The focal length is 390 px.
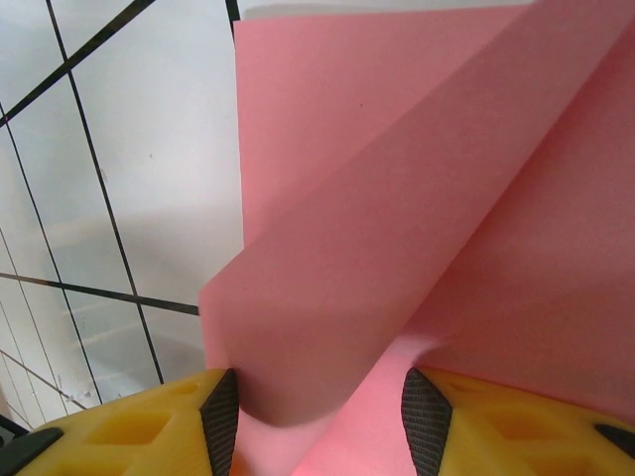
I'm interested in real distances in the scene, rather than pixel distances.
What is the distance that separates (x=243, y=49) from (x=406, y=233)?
0.200 feet

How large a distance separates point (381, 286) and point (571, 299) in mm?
34

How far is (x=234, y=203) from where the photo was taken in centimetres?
11.4

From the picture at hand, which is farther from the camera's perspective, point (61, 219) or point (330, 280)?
point (61, 219)

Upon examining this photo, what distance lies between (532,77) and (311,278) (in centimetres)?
5.6

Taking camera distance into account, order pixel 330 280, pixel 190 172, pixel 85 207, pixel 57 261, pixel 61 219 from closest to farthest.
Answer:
pixel 330 280, pixel 190 172, pixel 85 207, pixel 61 219, pixel 57 261

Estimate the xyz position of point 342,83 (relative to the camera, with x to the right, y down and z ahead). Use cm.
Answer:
(0.5, -3.3, 8.2)

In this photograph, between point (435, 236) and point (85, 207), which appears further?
point (85, 207)

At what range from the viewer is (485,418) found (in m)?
0.066

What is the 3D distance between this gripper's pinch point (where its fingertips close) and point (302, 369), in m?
0.007

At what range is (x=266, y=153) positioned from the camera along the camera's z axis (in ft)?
0.330

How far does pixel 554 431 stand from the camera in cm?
6.3

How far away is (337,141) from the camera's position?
0.282ft

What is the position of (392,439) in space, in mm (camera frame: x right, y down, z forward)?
(20, 51, 101)

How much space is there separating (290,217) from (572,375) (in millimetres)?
65

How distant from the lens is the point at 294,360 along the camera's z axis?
0.309 ft

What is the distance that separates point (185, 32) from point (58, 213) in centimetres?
15.0

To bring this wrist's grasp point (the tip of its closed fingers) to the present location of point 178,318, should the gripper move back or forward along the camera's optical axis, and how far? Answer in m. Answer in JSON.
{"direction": "forward", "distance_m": 0.063}

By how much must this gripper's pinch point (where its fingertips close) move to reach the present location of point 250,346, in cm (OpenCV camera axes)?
(-1.8, -0.9, 0.3)

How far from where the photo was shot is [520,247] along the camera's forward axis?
0.226 ft

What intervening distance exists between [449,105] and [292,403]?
7.8 cm

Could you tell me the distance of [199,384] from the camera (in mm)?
80

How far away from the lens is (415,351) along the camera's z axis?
0.089m

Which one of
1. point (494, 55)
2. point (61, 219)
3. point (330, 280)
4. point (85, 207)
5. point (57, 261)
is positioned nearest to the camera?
point (494, 55)

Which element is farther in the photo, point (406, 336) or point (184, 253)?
point (184, 253)

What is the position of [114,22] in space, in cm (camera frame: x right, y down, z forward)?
(-6.6, -7.2, 12.6)

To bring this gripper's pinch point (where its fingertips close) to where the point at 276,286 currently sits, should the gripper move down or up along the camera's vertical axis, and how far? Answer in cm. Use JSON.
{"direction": "up", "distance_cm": 2.4}
